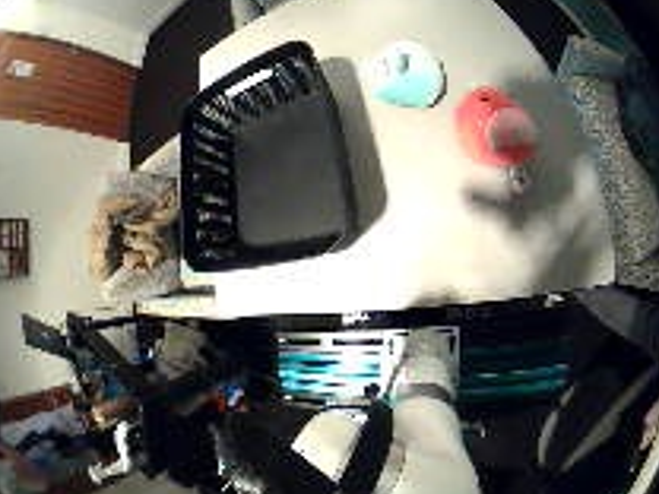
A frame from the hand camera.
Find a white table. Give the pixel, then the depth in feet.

column 413, row 239, 1.3 feet

